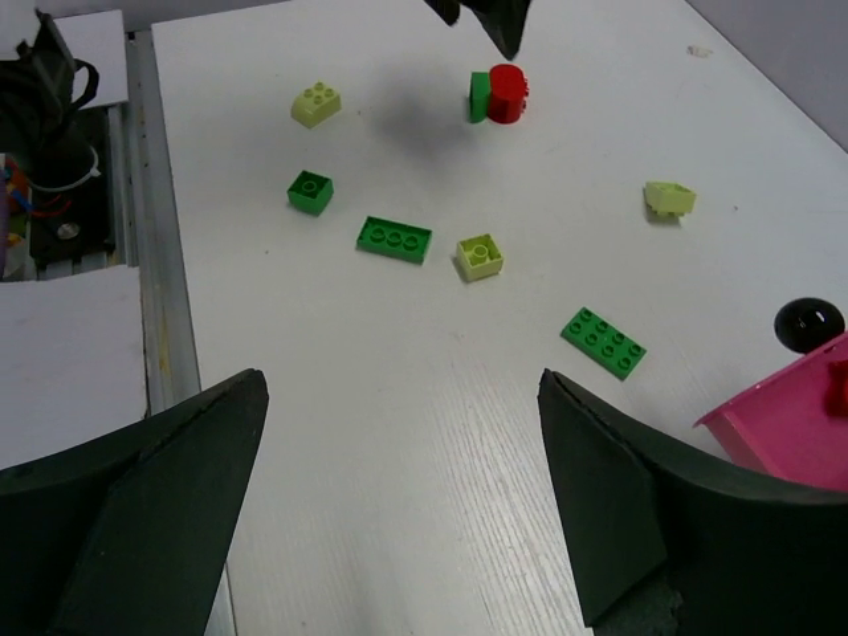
[request] Spin the picture half a turn in its own plane. Which side of the round dark knob is the green brick at pixel <587, 331> on then, left or right? Answer in JSON.
[reply] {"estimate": "right"}
[request] If a person looks straight into the lens, is the green brick at pixel <587, 331> on their left side relative to the round dark knob? Answer in JSON.
[reply] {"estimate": "no"}
[request] With only the camera's flash lighting them and equally reflective surfaces, which should I tell someone will look dimmer, the round dark knob or the green brick at pixel <587, 331>? Answer in JSON.
[reply] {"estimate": "the green brick"}
[request] Would the lens need a longer focus distance for the green brick at pixel <587, 331> than for the round dark knob? Answer in JSON.
[reply] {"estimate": "yes"}
